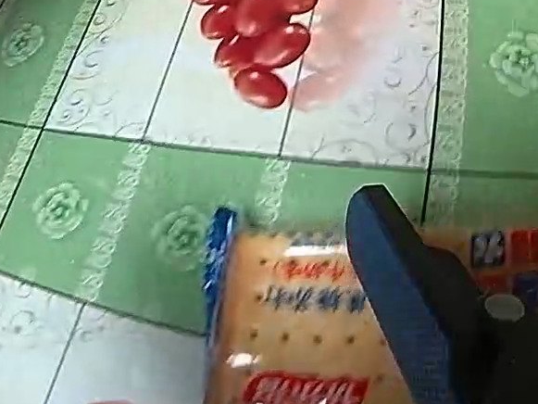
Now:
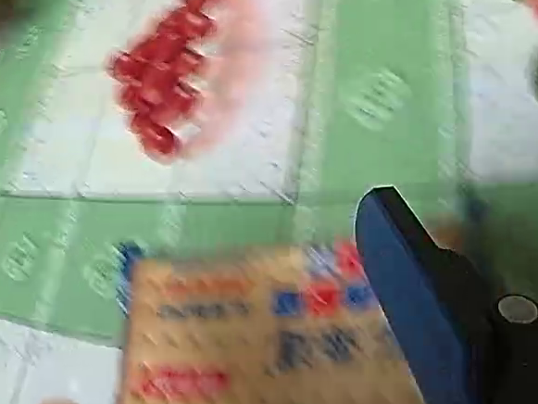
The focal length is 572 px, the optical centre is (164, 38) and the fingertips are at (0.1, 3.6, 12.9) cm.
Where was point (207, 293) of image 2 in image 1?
[334, 278]
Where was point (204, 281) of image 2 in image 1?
[329, 262]
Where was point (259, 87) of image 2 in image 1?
[385, 32]
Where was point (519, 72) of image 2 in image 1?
out of view
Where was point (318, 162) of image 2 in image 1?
[457, 127]
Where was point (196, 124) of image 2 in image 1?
[305, 66]
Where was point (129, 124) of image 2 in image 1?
[214, 57]
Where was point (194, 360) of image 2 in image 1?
[316, 362]
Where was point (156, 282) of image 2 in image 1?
[263, 259]
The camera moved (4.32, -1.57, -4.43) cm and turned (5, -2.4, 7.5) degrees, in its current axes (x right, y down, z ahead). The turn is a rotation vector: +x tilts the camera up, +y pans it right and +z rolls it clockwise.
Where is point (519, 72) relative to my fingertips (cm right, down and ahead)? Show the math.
In image 1: out of view, so can't triangulate
Depth ≈ 16.4 cm
Right of the camera ≈ 11.8 cm
Down from the camera ≈ 1.2 cm
Offset = (right, down, depth) − fingertips = (11.8, 1.2, 16.4) − (0.1, 3.6, 12.9) = (11.7, -2.4, 3.5) cm
Is that point where the fingertips would close? no
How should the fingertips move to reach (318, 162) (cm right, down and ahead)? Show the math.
In image 1: (457, 127)
Lens distortion: too large to triangulate
Depth ≈ 18.8 cm
Right of the camera ≈ 5.3 cm
Down from the camera ≈ 4.3 cm
Offset = (right, down, depth) − fingertips = (5.3, 4.3, 18.8) − (0.1, 3.6, 12.9) = (5.2, 0.7, 5.9) cm
Is that point where the fingertips would close? no
